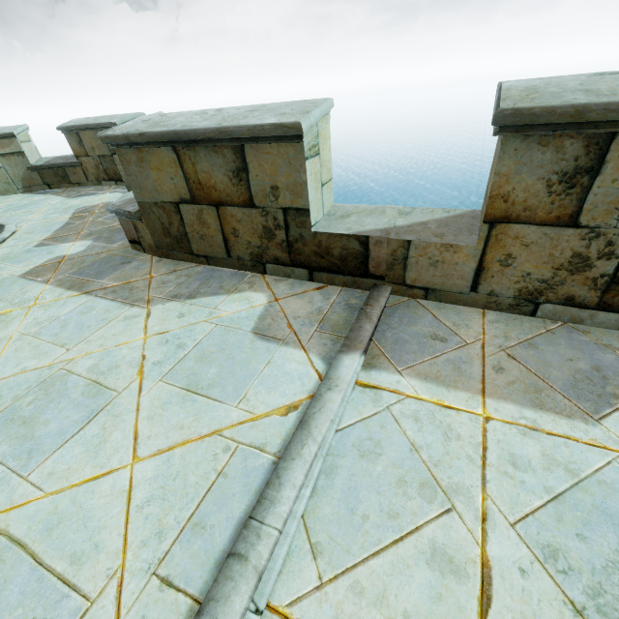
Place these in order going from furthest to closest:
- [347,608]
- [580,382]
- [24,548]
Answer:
[580,382], [24,548], [347,608]

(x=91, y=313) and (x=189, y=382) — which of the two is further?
(x=91, y=313)

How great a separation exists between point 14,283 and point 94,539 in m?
3.89

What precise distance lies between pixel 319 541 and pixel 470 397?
4.00 ft

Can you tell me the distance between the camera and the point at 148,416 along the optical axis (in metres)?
2.06

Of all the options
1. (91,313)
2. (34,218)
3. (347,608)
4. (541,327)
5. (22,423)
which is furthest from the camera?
(34,218)

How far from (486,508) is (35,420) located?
2797 mm

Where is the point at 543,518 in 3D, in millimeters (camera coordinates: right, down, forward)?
(1058, 948, 1401)

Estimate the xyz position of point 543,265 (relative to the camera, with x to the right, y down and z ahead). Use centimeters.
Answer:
(171, -32, 226)

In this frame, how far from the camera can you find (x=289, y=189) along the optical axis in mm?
2773

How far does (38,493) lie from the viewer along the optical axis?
1.71m

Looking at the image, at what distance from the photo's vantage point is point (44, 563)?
4.72 ft

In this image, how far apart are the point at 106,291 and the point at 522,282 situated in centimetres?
411

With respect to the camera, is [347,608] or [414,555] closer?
[347,608]

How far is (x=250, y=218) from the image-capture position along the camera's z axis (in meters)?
3.14

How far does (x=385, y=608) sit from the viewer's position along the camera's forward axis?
3.98 ft

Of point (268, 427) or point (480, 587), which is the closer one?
point (480, 587)

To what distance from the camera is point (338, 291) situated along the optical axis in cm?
308

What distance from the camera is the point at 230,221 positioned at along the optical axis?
10.7ft

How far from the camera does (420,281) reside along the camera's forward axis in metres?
2.75

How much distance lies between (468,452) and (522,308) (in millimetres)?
1425

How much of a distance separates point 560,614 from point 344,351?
60.5 inches

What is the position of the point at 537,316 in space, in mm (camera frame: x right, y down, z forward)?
(1831, 58, 2488)
